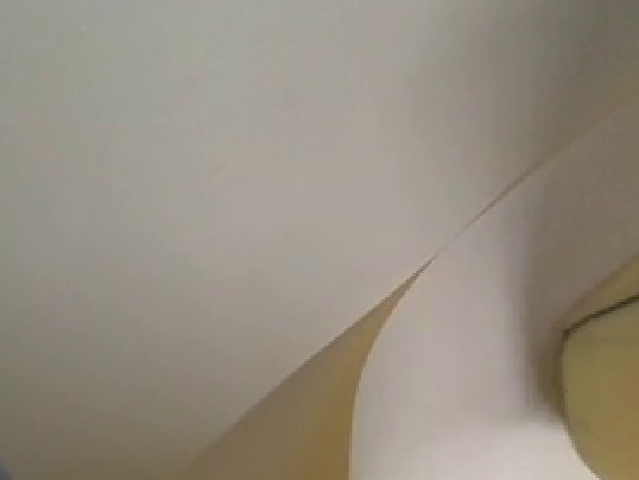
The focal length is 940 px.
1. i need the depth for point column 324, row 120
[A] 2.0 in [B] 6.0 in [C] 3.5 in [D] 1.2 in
[C]
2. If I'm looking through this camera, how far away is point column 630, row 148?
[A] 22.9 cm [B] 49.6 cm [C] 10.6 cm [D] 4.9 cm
[C]
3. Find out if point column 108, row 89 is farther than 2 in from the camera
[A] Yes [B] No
[A]
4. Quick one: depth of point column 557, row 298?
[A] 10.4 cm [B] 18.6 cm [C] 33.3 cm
[A]
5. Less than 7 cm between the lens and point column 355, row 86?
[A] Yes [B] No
[B]
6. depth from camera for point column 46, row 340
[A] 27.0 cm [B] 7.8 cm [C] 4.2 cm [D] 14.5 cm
[B]
